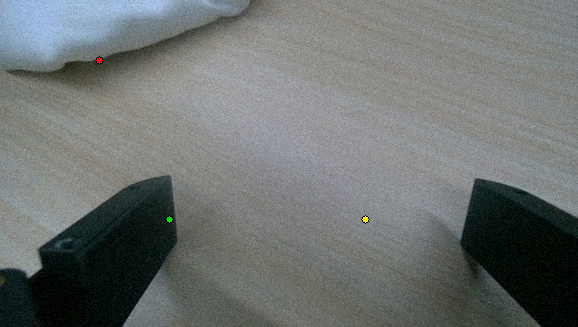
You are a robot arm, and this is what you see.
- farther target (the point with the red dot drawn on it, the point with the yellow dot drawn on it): The point with the red dot drawn on it.
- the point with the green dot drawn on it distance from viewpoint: 8.1 cm.
